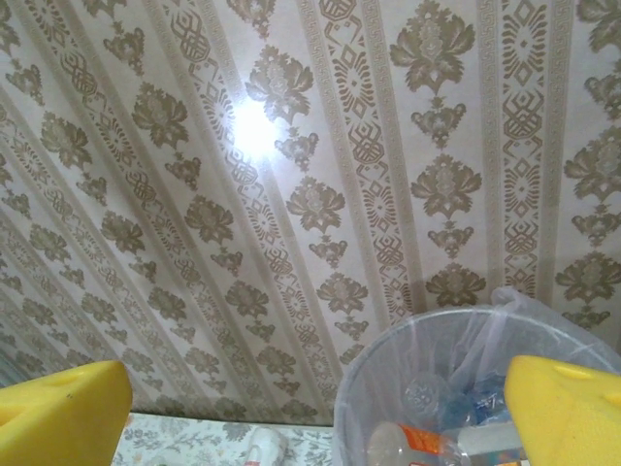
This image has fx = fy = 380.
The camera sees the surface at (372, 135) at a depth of 37.4 centimetres.
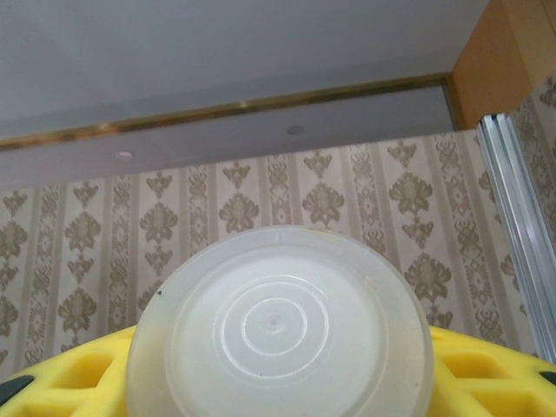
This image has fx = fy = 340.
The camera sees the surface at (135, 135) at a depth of 258.4 centimetres.
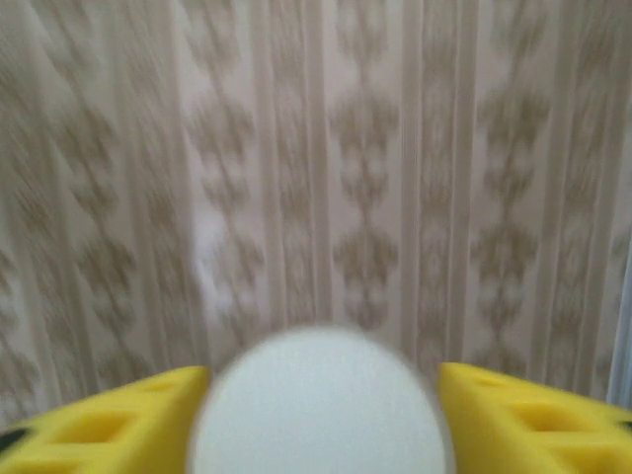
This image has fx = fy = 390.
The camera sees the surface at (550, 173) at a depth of 37.5 centimetres.
